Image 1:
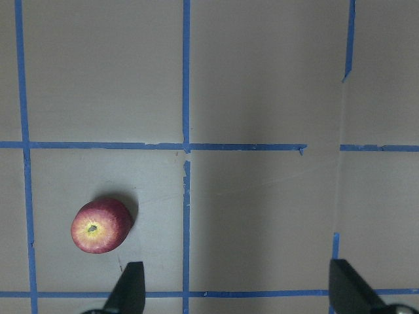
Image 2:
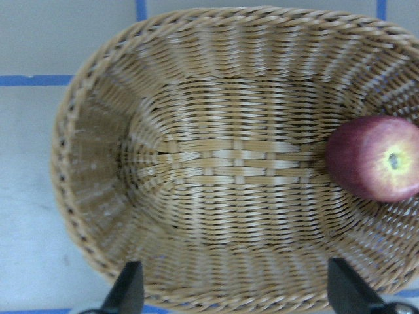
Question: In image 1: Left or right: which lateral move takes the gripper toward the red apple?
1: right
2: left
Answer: 2

